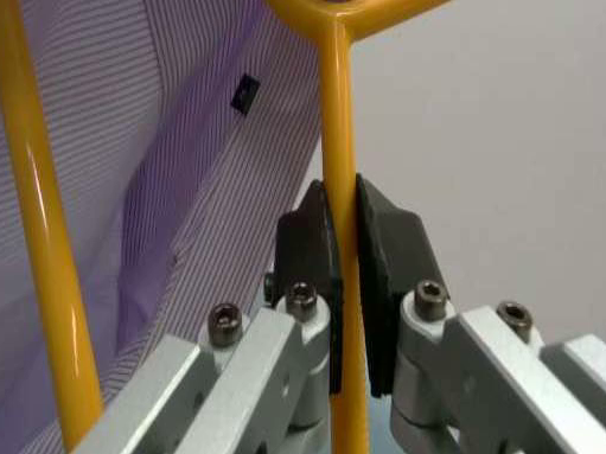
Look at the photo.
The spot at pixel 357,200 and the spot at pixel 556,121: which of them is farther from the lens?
The spot at pixel 556,121
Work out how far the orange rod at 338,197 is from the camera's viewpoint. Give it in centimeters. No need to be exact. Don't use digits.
Thirteen centimetres
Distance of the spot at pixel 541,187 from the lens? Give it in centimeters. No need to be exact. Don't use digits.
Sixty centimetres
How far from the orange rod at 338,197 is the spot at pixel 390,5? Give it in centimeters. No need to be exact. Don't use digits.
Six centimetres
